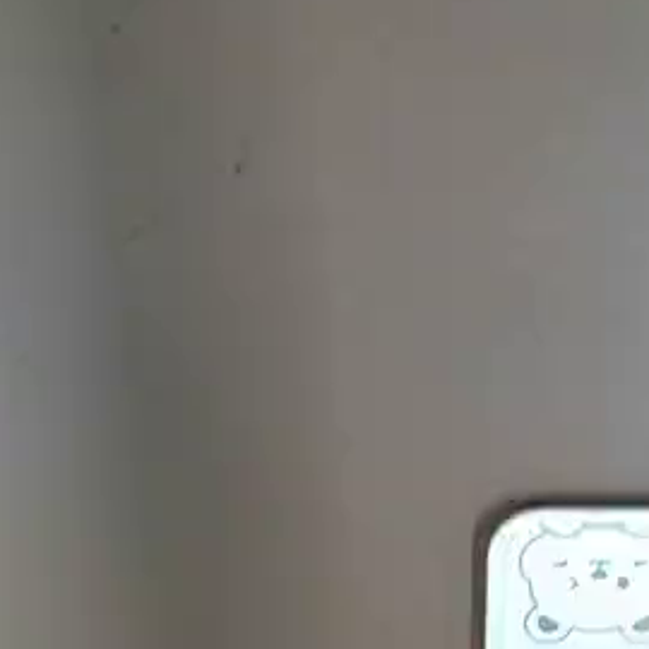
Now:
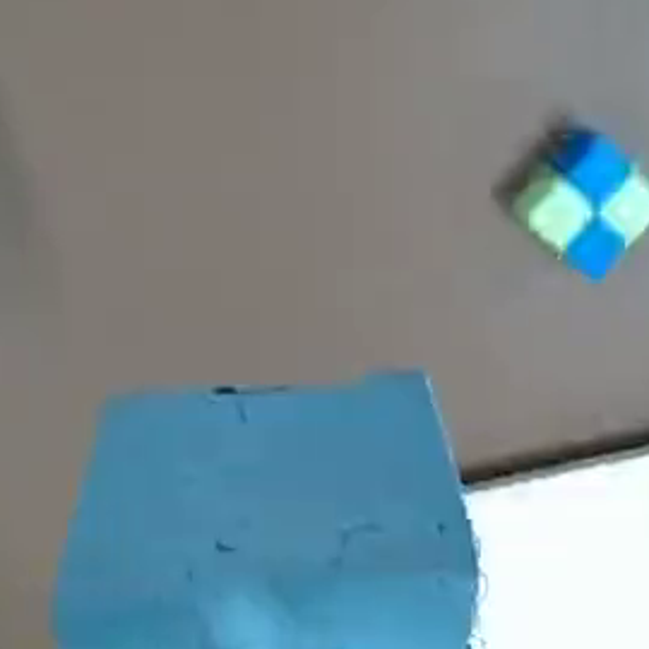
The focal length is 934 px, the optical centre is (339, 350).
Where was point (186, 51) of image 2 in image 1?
[576, 174]
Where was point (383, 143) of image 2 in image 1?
out of view
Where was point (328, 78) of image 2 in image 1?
out of view
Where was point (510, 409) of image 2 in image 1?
out of view
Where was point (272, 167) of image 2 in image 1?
[609, 254]
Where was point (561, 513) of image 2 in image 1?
out of view
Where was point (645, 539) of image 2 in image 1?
out of view
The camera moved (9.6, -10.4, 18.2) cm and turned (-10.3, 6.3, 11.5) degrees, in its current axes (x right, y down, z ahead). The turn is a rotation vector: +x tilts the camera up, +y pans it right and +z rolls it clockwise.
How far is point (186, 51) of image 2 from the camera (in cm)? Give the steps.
Match in image 1: (576, 174)
Lens distortion: small
With the camera's turn undone = (576, 174) rotated by (10.3, -6.3, -11.5) degrees = (422, -38)
Parallax in x = 422 - 186 = 236 px
Pixels from centre = 422 - 339 = 83 px
Depth = (focal length * move right - pixels from centre * move ahead) / parallax = (934 * 9.6 - 83 * 18.2) / 236 = (8966.4 - 1510.6) / 236 = 7455.8 / 236 = 31.6 cm
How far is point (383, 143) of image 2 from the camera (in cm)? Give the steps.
Match in image 1: out of view, so can't triangulate
Depth by eye ≈ 33.6 cm
